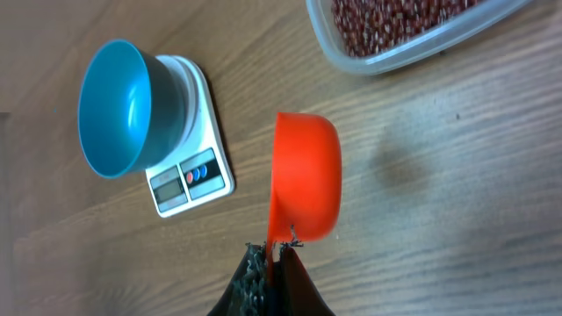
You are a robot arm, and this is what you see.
For this image, determine the depth of the point at (429, 270). Report lengths in centimetres. Answer: approximately 24.8 cm
Give me the range from the camera to the point at (515, 89). Report lengths in centimetres. Answer: approximately 22.0 cm
Does the point at (389, 31) or the point at (152, 143) sit farther from the camera? Answer: the point at (152, 143)
hey which is further back, the point at (152, 173) or the point at (457, 248) Answer: the point at (152, 173)
Depth to the point at (428, 191), please. Report lengths in centimetres. Answer: approximately 25.0 cm
